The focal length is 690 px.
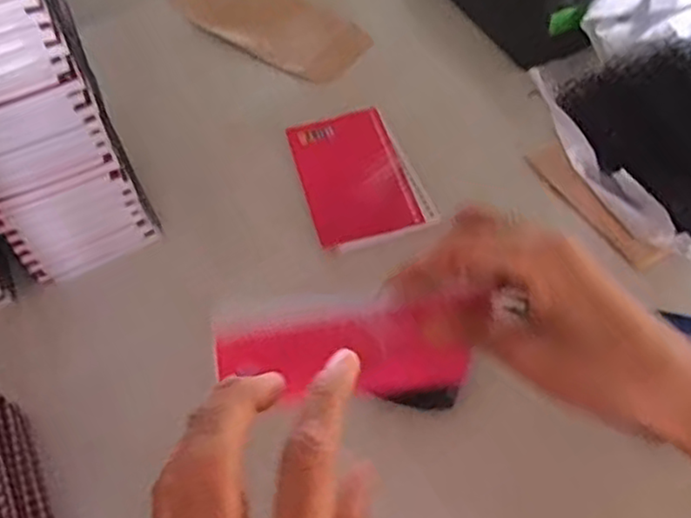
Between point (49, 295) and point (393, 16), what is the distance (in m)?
0.42

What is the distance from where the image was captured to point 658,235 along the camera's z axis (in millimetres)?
480

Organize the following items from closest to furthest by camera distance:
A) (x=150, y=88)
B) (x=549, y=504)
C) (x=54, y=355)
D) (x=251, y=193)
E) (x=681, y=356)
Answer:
(x=681, y=356), (x=549, y=504), (x=54, y=355), (x=251, y=193), (x=150, y=88)

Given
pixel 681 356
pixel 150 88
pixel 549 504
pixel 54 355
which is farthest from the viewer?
pixel 150 88

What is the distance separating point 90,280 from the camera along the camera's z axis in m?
0.50

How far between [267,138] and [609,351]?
36.2cm

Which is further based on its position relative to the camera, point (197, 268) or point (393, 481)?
point (197, 268)

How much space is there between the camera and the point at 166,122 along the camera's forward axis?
0.60 meters

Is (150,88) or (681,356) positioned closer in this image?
(681,356)

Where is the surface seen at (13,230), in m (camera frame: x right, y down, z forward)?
(-0.221, -0.019, 0.456)

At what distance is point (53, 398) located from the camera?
17.48 inches

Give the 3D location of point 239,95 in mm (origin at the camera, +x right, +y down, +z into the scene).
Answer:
(-93, -144, 606)

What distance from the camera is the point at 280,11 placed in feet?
2.19

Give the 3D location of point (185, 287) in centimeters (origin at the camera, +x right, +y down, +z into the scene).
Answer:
(-11.5, 2.0, 49.6)

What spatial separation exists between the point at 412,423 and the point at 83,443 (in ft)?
0.67

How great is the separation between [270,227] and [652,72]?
0.982 feet

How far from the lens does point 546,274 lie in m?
0.29

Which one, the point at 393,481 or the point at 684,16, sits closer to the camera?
the point at 393,481

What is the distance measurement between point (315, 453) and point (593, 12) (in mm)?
493

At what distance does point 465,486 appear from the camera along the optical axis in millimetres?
412

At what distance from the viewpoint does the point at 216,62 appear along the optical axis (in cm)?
62.7

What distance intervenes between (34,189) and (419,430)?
29.0cm

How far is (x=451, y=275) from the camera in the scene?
31.7 cm
